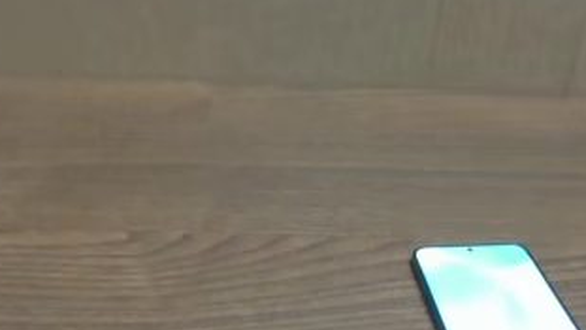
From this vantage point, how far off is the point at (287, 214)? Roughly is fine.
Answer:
about 17 inches
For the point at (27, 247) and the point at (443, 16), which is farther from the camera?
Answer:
the point at (443, 16)
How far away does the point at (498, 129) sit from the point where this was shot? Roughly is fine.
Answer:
about 22 inches
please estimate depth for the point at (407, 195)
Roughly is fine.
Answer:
about 18 inches
